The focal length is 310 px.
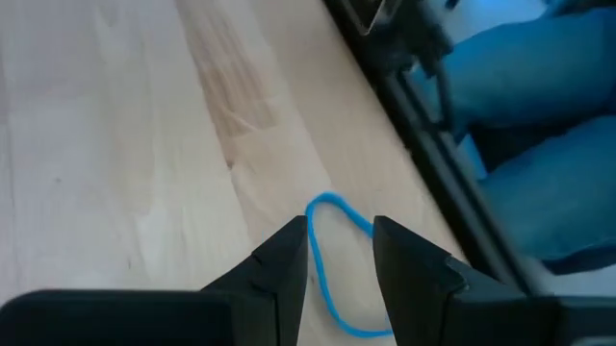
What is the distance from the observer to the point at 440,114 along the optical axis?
178mm

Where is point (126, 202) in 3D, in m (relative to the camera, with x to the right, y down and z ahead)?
(-0.087, 0.012, 0.146)

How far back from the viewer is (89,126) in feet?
0.520

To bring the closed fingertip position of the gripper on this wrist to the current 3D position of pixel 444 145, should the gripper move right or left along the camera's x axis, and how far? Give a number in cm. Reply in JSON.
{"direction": "right", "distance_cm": 6.6}

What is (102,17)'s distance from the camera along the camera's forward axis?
0.187m

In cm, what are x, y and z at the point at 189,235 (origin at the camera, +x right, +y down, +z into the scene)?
(-5.6, 2.8, 14.3)

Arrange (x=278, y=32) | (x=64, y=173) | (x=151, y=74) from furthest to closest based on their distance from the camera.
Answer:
(x=278, y=32) > (x=151, y=74) > (x=64, y=173)

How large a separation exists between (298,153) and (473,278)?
0.115m

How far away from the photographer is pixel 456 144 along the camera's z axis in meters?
0.179

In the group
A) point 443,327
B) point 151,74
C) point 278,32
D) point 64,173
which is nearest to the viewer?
point 443,327

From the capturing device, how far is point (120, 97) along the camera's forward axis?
0.548 feet

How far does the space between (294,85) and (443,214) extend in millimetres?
111

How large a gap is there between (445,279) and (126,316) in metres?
0.057

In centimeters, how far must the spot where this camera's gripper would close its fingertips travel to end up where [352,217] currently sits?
4.7

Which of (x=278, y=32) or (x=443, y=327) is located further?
(x=278, y=32)

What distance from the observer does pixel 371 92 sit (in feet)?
0.624

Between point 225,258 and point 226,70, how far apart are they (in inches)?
4.25

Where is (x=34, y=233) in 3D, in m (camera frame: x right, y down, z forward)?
(-0.122, 0.025, 0.136)

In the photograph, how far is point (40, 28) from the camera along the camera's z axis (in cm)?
17.8

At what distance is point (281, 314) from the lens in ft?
0.200

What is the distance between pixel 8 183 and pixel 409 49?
208 mm

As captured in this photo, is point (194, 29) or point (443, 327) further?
point (194, 29)

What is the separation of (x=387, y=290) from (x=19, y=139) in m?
0.183

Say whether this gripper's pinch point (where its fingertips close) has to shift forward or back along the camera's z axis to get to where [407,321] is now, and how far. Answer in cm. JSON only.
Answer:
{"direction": "back", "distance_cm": 3.3}

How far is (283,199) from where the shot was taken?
0.156 meters

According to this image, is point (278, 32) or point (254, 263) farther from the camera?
point (278, 32)

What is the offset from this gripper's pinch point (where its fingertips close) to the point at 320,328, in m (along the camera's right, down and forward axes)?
(-0.006, 0.047, 0.025)
